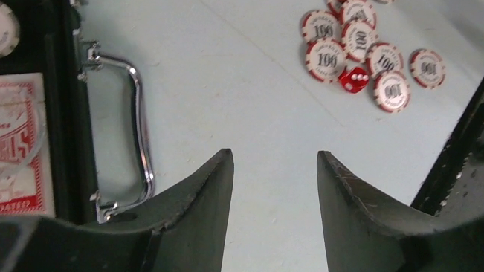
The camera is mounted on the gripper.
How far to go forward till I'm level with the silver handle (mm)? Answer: 80 mm
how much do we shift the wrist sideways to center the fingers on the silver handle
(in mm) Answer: Left 113 mm
